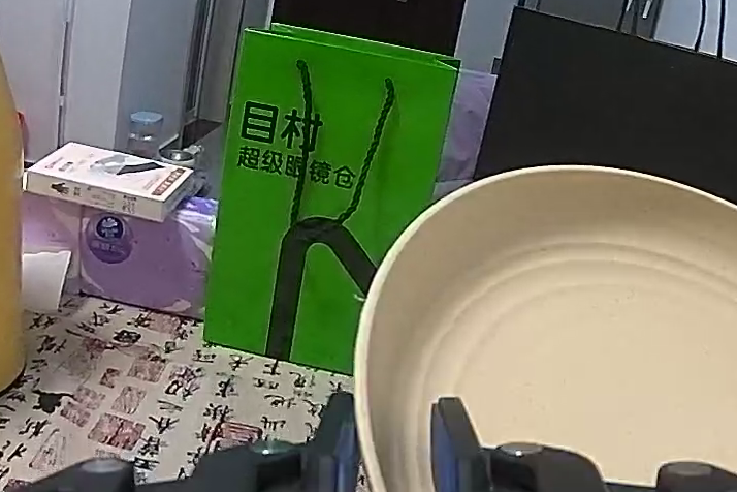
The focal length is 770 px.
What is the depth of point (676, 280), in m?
0.242
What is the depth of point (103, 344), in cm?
63.5
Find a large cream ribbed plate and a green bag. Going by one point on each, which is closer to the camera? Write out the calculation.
Large cream ribbed plate: pixel (618, 317), depth ≈ 22.7 cm
Green bag: pixel (338, 126), depth ≈ 62.4 cm
Compare the depths: 22.7 < 62.4
Closer: large cream ribbed plate
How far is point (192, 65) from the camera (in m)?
3.831
